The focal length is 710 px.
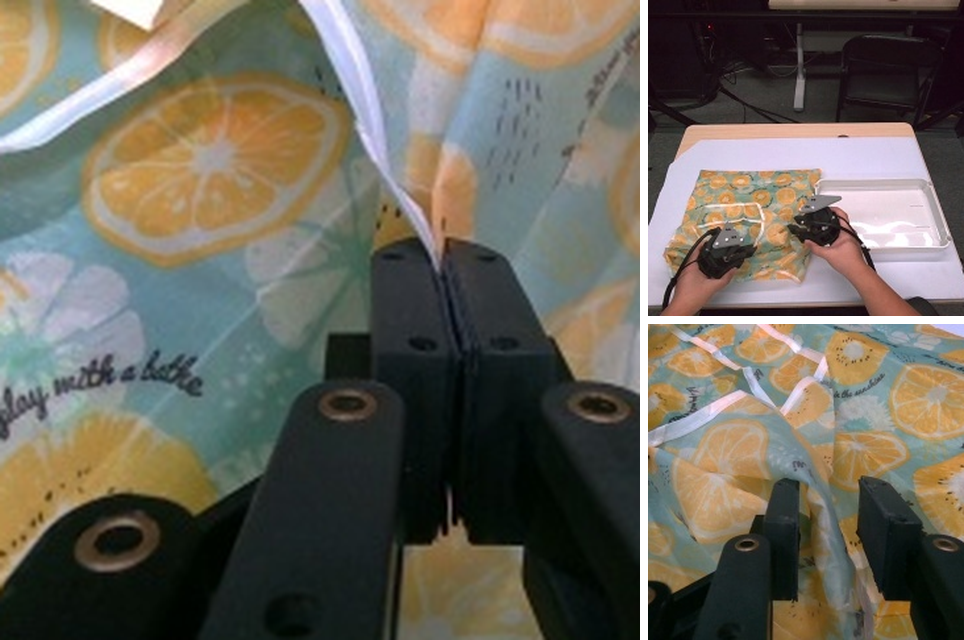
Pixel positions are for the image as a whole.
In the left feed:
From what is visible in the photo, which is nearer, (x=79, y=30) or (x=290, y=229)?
(x=290, y=229)

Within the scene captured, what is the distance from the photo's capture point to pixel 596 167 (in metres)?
0.14

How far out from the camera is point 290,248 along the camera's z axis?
0.12 metres

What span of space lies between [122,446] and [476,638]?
62 millimetres

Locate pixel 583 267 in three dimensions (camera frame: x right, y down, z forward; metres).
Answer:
(0.049, -0.010, 0.126)

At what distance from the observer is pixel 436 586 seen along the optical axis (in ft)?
0.33

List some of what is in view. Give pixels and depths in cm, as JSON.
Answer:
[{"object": "orange-print cloth", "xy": [186, 167], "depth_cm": 13.4}]

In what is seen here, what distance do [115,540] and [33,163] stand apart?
9.6 cm

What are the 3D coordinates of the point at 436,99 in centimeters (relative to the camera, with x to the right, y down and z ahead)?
(1.7, -3.3, 10.2)

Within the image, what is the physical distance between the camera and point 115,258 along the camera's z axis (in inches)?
5.27

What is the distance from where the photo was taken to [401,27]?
10.1 centimetres

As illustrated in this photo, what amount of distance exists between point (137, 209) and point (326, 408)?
76mm

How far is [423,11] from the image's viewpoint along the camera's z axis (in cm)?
10.4

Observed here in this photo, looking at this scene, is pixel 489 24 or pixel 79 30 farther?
pixel 79 30

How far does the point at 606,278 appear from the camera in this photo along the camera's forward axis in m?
0.12

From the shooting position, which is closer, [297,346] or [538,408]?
[538,408]

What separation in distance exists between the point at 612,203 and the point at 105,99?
9.9 centimetres

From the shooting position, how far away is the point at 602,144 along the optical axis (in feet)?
0.45
